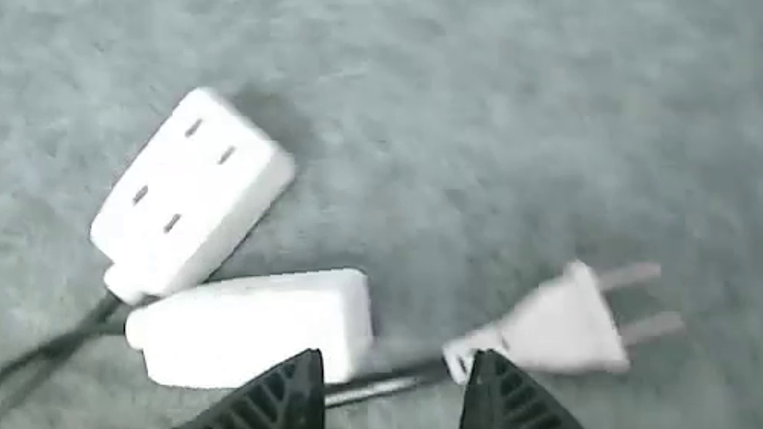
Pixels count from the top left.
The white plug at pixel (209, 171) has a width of 3 cm.
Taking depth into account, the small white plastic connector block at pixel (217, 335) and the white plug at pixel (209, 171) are 4 cm apart.
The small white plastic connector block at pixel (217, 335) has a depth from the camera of 17 cm.
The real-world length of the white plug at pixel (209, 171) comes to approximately 6 cm.
